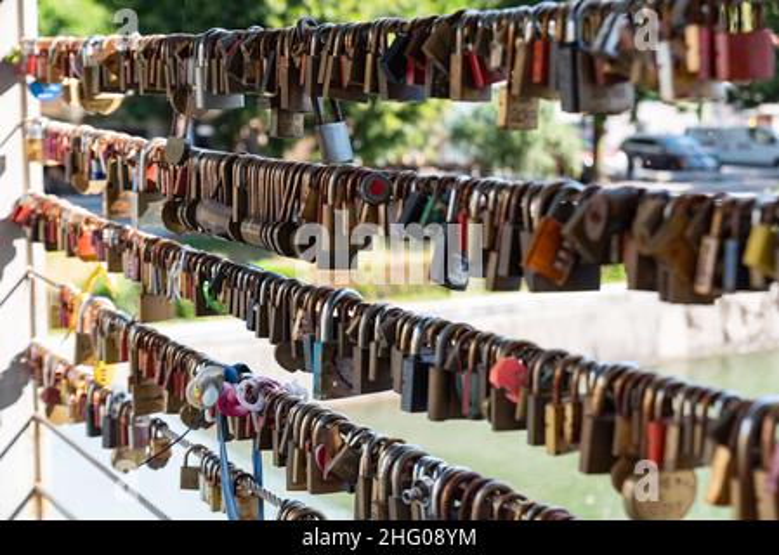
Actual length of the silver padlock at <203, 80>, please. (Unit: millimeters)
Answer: 69 mm
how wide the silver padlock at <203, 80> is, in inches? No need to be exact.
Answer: 2 in
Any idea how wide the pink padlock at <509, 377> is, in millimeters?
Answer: 32 mm
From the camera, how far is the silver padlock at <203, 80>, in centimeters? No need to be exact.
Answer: 198 cm
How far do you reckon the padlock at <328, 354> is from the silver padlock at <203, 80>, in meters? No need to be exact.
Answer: 0.32 m
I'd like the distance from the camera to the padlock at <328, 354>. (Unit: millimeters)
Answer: 1821 mm
